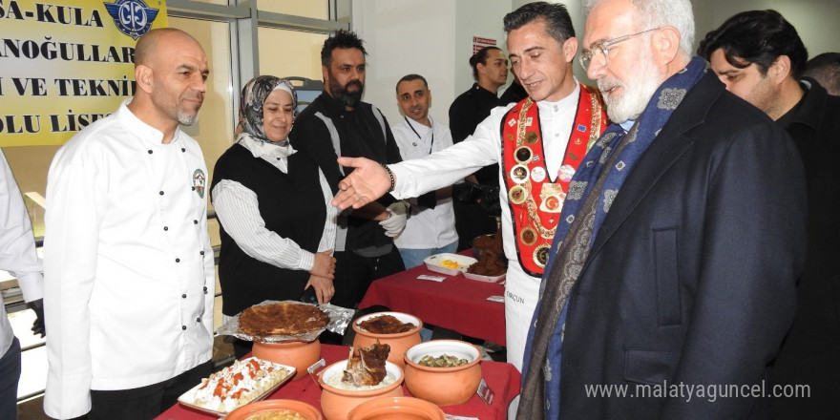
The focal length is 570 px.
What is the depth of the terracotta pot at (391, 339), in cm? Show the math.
Edges: (353, 340), (422, 340)
True size ≈ 20.4 cm
Size in pixels = 422 - 353 = 69 px
Distance from the camera = focal length · true size / size in pixels = 570 · 20.4 / 69 = 168.5 cm
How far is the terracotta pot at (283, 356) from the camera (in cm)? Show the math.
Edges: (250, 355), (321, 352)
True size ≈ 20.6 cm
Size in pixels = √((321 - 250)² + (355 - 352)²) = 71 px
Distance from the camera = focal length · true size / size in pixels = 570 · 20.6 / 71 = 165.4 cm
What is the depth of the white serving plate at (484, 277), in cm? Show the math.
Edges: (463, 275), (505, 277)
True size ≈ 20.8 cm
Size in pixels = √((505 - 463)² + (277 - 275)²) = 42 px
Distance from the camera = focal length · true size / size in pixels = 570 · 20.8 / 42 = 282.3 cm
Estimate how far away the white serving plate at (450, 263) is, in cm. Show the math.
Edges: (425, 258), (473, 264)
True size ≈ 26.4 cm
Size in pixels = √((473 - 425)² + (264 - 258)²) = 48 px
Distance from the camera = focal length · true size / size in pixels = 570 · 26.4 / 48 = 313.5 cm
